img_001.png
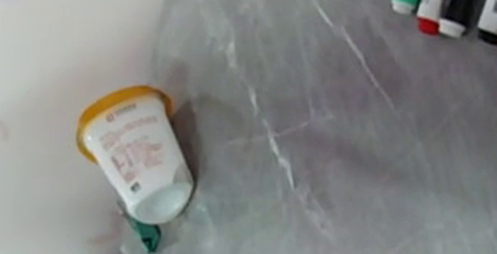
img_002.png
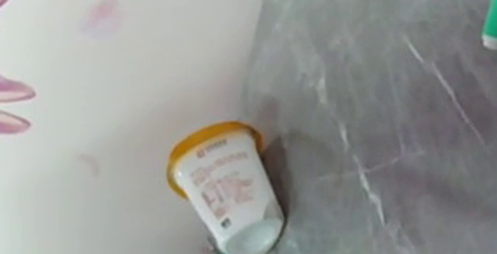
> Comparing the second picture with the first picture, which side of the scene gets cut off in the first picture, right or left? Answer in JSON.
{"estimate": "left"}
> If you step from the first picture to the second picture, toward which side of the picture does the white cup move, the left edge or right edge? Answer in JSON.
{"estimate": "right edge"}
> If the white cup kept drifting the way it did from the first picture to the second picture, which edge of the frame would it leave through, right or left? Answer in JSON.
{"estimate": "right"}
